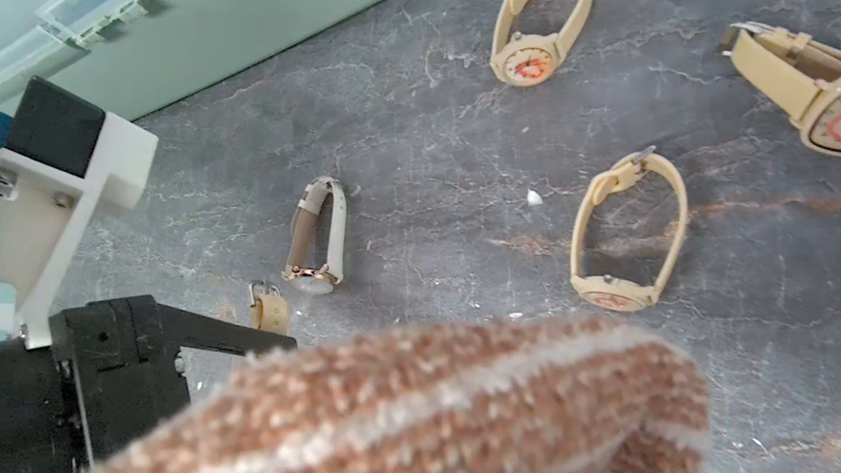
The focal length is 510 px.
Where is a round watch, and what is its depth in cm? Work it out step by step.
Position in the image: (619, 295)
Edge pixels: (578, 214), (682, 242)
Size in the image = √((682 - 578)² + (242 - 214)²) = 108 px
Real size ≈ 5.3 cm
Depth = focal length × real size / size in the image = 510 × 5.3 / 108 = 25.0 cm
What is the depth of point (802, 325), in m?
0.23
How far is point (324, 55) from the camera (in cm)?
38.7
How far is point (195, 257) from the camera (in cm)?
41.8
